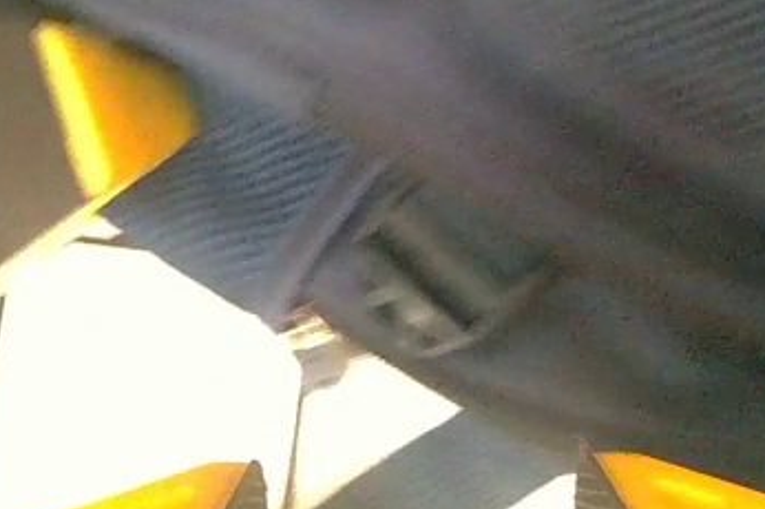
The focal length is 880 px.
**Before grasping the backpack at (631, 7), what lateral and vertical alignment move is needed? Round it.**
right by 3 cm and up by 4 cm

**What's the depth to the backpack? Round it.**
12 cm

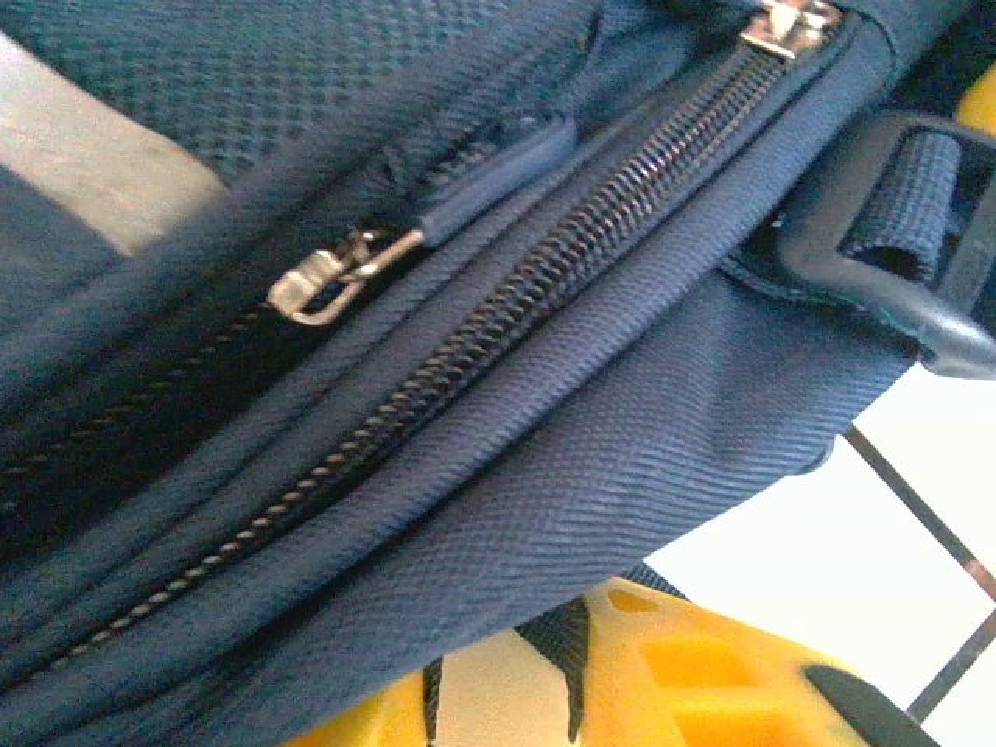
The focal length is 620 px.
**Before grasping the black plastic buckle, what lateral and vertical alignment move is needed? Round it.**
right by 4 cm and up by 5 cm

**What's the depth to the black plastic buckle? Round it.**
6 cm

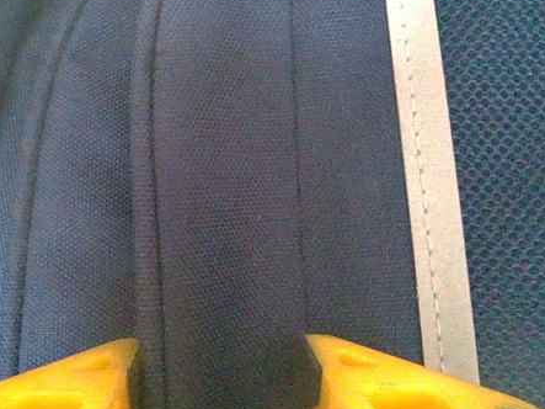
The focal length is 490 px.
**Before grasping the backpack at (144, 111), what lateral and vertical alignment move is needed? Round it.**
left by 2 cm and up by 4 cm

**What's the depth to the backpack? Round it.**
9 cm

